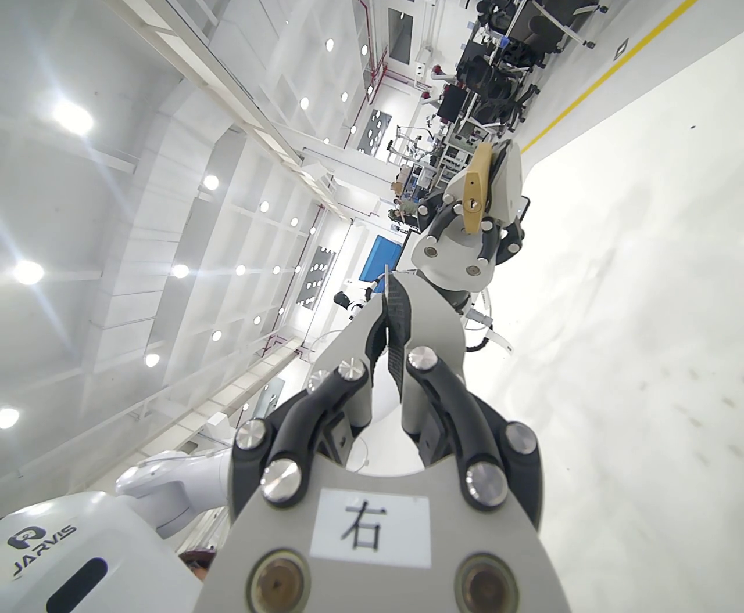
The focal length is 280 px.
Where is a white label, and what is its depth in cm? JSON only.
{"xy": [357, 526], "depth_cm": 5.9}
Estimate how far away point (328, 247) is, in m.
6.561
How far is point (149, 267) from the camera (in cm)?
307.4
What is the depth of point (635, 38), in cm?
158.6
